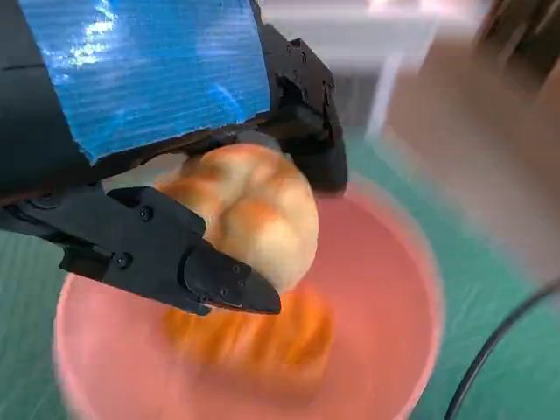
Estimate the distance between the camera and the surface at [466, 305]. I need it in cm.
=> 29.0 centimeters
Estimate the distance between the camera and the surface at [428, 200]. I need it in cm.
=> 39.1 centimeters
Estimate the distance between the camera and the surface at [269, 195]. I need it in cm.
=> 13.5 centimeters
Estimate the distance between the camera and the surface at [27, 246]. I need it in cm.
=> 31.8 centimeters
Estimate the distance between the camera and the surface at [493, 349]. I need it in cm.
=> 25.6 centimeters
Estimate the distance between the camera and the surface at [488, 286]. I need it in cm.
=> 30.5 centimeters
